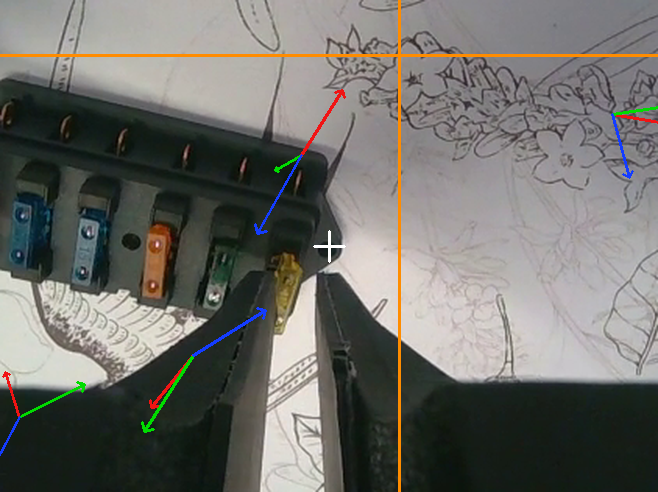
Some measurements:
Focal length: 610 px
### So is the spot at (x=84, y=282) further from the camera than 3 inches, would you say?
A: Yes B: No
A

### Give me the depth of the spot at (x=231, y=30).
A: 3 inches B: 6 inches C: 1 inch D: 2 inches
B

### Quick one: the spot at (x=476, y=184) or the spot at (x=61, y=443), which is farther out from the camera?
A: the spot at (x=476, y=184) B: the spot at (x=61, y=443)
A

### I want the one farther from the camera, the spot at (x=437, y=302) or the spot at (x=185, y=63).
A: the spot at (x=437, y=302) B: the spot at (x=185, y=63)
A

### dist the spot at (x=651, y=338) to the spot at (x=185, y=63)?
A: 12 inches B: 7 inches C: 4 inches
B

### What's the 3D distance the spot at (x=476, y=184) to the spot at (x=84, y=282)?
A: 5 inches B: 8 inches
A

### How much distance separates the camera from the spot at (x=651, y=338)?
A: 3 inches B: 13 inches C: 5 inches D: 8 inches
D

